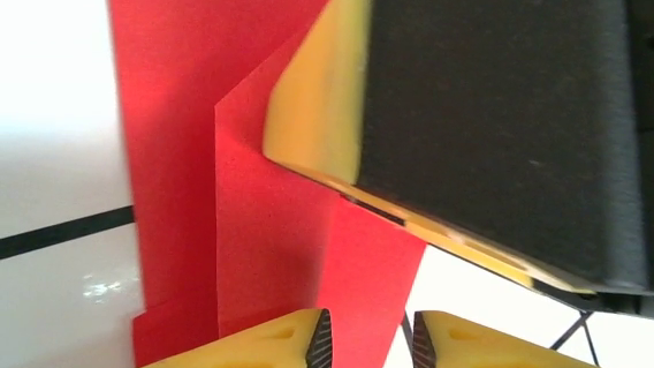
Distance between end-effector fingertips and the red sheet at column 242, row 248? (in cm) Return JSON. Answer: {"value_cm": 4.0}
